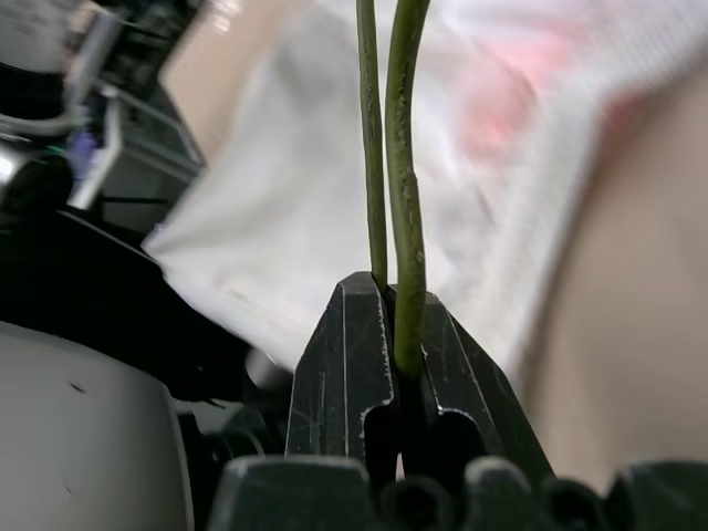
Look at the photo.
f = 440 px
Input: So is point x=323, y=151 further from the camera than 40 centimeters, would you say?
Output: No.
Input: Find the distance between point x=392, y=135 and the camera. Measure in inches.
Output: 2.5
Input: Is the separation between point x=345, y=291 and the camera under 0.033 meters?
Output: No.
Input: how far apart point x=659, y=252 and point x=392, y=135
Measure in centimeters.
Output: 13.1
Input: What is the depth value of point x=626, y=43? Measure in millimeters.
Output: 160
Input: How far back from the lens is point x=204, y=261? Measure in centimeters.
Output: 31.6
